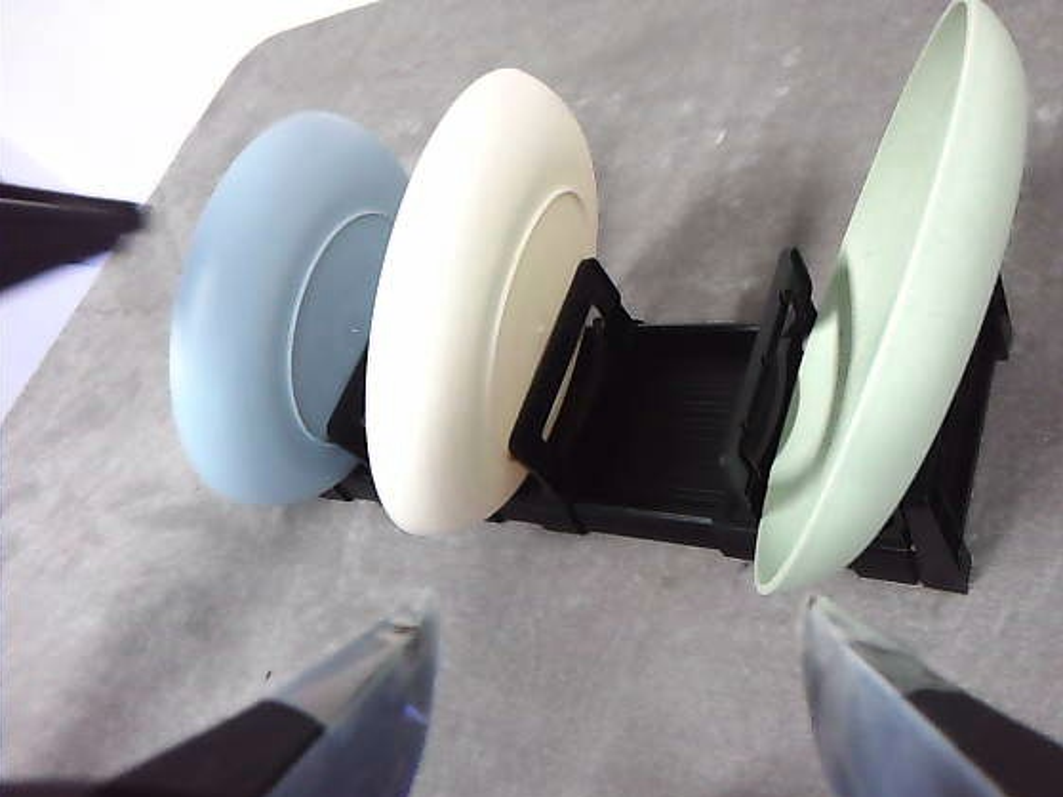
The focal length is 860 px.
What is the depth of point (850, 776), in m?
0.11
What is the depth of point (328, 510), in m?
0.52
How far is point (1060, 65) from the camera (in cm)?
42.5
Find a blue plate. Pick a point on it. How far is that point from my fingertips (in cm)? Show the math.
Where the fingertips would meet: pixel (622, 620), depth ~ 13.4 cm
Blue plate: pixel (271, 315), depth ~ 37.5 cm
Forward = object depth - fingertip depth = 37.5 - 13.4 = 24.1 cm
Right of the fingertips ~ -15.3 cm
Down from the fingertips ~ -8.7 cm
Total distance = sqrt(forward**2 + right**2 + down**2) = sqrt(24.1**2 + (-15.3)**2 + (-8.7)**2) = 29.8 cm
